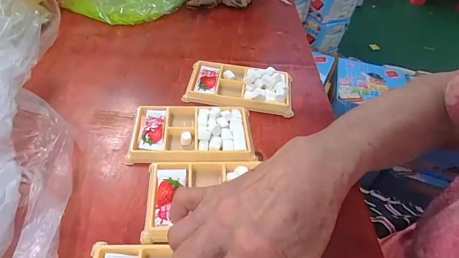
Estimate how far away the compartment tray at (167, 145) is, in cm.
34.7
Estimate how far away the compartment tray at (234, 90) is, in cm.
40.5
